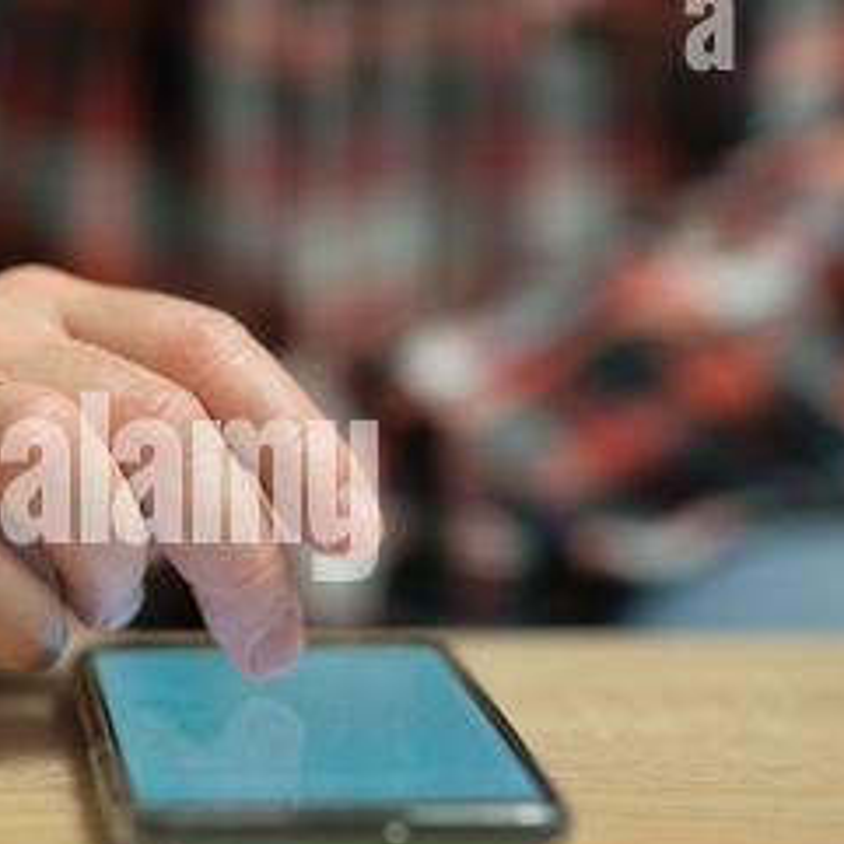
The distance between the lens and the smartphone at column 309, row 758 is 55.8 cm.
